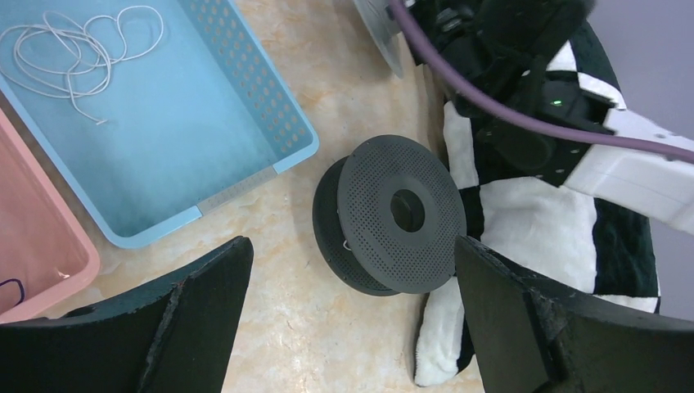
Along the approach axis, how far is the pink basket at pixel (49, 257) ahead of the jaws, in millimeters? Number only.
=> 68
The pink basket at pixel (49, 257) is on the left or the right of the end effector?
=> left
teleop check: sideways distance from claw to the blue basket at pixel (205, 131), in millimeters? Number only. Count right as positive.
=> -166
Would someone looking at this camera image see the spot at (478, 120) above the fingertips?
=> yes
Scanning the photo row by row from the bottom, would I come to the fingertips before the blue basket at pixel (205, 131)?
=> yes
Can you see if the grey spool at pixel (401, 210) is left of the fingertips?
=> no
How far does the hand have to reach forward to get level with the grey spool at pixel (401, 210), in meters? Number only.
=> 0.201
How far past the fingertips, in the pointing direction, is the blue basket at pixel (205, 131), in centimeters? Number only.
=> 23.0
